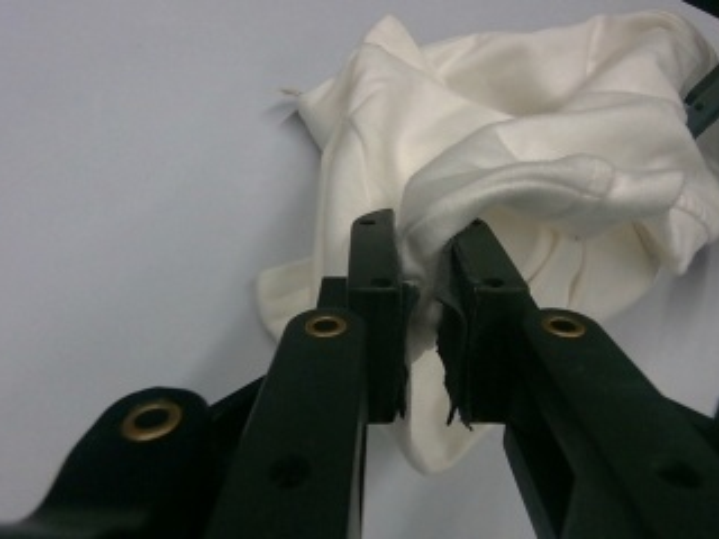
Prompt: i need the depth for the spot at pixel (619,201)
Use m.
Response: 0.122 m

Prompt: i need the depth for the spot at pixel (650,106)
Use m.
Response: 0.152 m

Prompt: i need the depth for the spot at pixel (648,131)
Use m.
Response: 0.147 m

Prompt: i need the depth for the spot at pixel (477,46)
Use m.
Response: 0.193 m

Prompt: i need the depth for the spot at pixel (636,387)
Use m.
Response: 0.061 m

